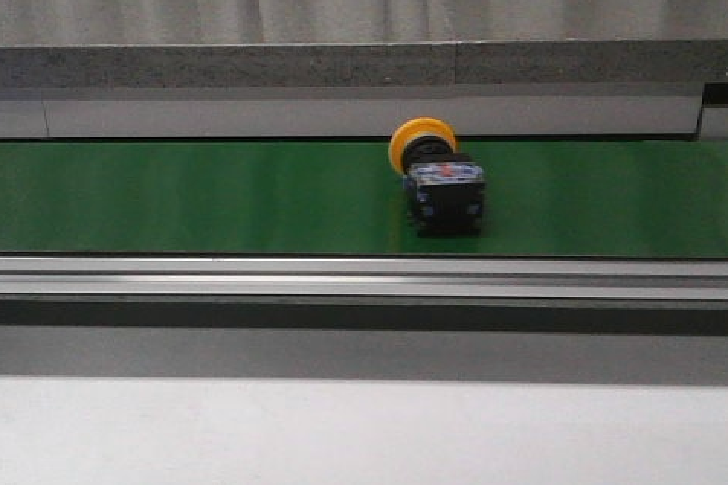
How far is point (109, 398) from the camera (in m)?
0.367
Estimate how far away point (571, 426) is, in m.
0.344
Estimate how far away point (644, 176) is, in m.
0.431
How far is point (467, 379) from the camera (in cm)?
37.6
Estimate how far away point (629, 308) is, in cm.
42.8
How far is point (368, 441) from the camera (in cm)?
33.7
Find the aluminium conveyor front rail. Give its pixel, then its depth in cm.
(95, 278), 36.9 cm
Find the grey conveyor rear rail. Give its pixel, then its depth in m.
(716, 110), 0.672 m
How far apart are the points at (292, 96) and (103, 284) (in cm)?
35.5
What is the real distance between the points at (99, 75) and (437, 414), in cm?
45.8
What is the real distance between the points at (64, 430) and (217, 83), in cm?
39.2
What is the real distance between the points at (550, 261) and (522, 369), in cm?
6.6
